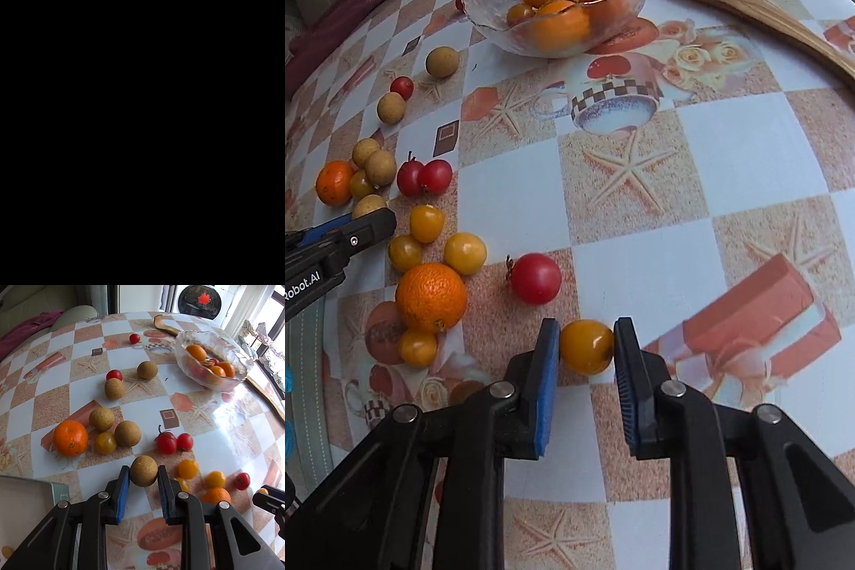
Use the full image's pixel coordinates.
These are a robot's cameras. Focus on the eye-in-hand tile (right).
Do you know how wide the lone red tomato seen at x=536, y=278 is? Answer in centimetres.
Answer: 2.5cm.
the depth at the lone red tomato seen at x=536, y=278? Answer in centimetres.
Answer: 13.3cm.
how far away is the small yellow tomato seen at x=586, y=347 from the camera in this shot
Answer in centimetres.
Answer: 10.8cm.
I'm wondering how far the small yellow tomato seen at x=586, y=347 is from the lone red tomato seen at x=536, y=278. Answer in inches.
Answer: 1.6in.
